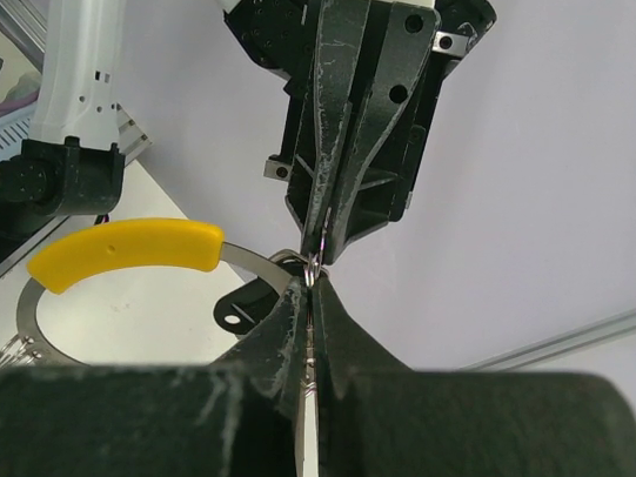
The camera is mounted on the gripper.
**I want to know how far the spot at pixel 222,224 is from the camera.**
about 82.1 cm

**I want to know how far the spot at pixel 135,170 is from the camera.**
about 69.7 cm

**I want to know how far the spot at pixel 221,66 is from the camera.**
about 67.2 cm

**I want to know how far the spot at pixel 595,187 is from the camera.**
about 70.3 cm

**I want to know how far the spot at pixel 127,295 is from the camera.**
about 57.5 cm

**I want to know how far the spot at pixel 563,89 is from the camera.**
about 63.3 cm

